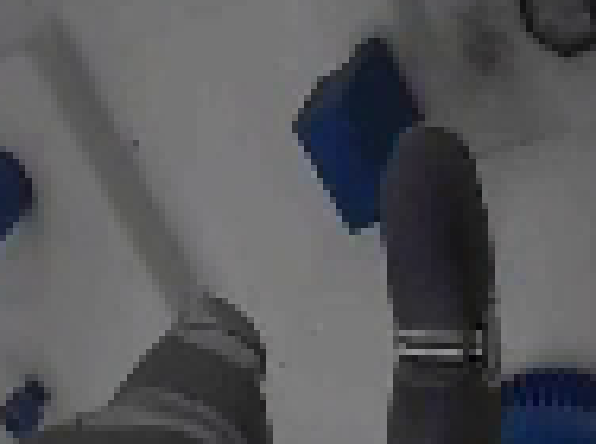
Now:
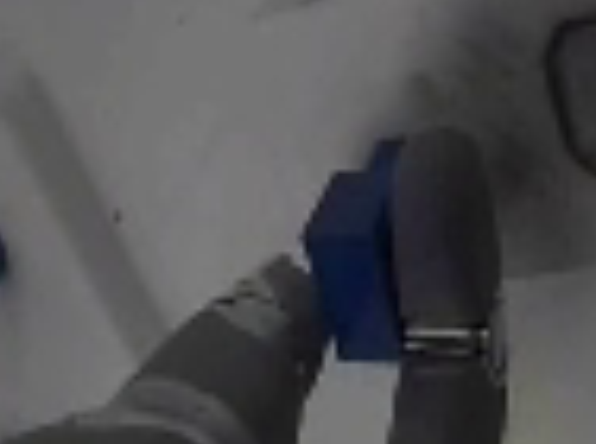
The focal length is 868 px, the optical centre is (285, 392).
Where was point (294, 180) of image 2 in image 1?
[293, 81]
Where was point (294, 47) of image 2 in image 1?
out of view
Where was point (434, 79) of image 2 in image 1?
out of view
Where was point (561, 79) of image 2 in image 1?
out of view
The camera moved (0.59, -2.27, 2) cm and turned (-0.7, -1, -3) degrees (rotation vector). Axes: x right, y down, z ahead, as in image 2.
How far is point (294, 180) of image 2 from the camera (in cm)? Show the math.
Match in image 1: (293, 81)
Lens distortion: too large to triangulate
Depth ≈ 15.8 cm
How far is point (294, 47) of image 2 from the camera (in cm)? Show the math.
Match in image 1: out of view, so can't triangulate
Depth ≈ 13.8 cm
